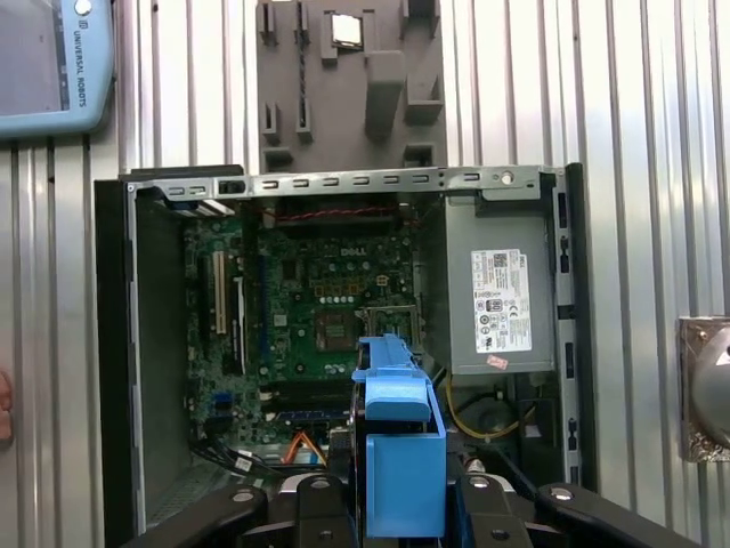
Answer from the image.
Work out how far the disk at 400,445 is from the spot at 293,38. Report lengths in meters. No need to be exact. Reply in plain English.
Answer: Straight-line distance, the disk at 400,445 to the spot at 293,38: 0.50 metres.
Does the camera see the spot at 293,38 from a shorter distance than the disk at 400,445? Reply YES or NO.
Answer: NO
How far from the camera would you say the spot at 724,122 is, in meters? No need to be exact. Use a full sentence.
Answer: The depth of the spot at 724,122 is 0.51 metres.
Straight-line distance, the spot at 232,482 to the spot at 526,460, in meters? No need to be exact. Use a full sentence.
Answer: The real-world distance between the spot at 232,482 and the spot at 526,460 is approximately 0.29 metres.
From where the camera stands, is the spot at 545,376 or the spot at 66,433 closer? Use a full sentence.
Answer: Looking at the spot at 545,376 and the spot at 66,433, the camera sits closer to the spot at 545,376.
